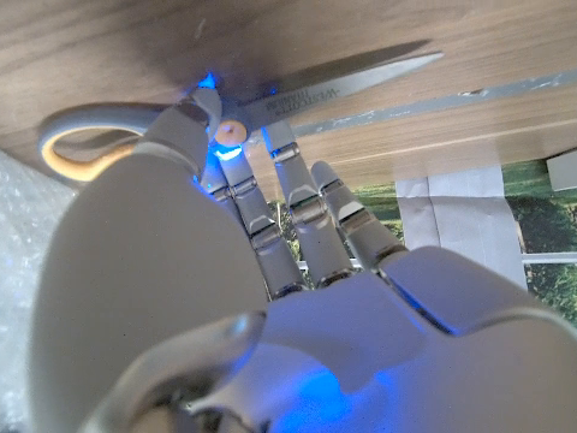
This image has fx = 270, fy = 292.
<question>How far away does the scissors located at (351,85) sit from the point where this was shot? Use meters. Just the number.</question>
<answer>0.142</answer>
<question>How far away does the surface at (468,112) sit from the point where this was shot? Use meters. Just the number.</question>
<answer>0.209</answer>
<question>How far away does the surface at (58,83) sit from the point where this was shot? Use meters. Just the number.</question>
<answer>0.100</answer>
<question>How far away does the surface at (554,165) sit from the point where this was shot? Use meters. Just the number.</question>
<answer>0.431</answer>
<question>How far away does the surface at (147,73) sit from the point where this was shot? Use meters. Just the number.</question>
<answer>0.105</answer>
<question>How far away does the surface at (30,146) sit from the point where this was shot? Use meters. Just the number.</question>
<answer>0.143</answer>
